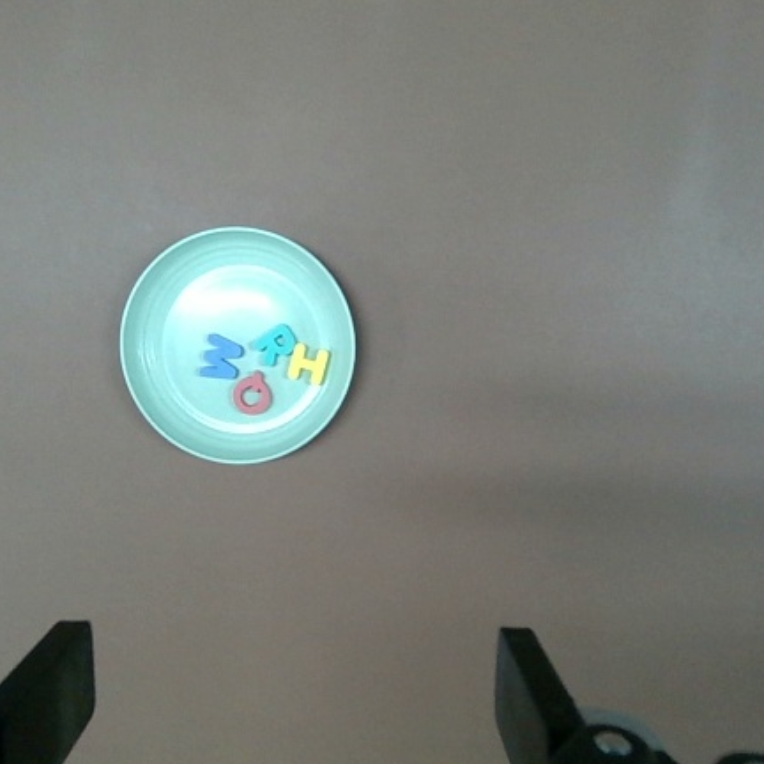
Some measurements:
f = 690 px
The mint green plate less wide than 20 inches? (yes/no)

Yes

